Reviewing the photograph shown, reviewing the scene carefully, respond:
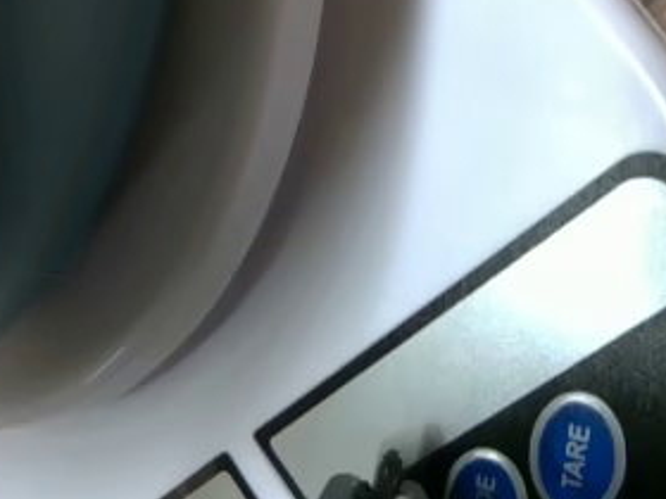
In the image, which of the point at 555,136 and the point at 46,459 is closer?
the point at 555,136

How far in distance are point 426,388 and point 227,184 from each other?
1.39 inches

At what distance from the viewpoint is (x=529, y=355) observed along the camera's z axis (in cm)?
9.0

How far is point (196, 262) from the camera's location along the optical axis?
0.316ft

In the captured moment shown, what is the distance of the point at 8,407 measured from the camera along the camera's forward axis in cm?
11.1

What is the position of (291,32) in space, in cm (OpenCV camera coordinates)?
(-0.5, -2.5, 9.0)

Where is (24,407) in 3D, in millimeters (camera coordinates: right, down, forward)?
(-43, 22, 110)

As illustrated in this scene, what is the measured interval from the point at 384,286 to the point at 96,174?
0.037 m

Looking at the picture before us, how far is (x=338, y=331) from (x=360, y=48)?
37 millimetres

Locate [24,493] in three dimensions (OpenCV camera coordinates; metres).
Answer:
(-0.055, 0.044, 0.142)

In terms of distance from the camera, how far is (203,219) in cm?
9.4

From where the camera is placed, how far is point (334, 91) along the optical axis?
0.325ft

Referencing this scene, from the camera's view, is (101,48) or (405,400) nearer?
(101,48)

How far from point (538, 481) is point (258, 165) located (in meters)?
0.051

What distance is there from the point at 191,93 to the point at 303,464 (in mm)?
53

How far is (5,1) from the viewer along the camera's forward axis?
0.211 feet

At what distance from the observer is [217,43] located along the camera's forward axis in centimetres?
8.9

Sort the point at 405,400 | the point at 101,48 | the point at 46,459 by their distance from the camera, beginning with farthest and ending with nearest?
1. the point at 46,459
2. the point at 405,400
3. the point at 101,48

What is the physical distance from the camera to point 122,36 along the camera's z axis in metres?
0.080

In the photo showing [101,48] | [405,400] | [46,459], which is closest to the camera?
[101,48]

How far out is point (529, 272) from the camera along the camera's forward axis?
88 millimetres
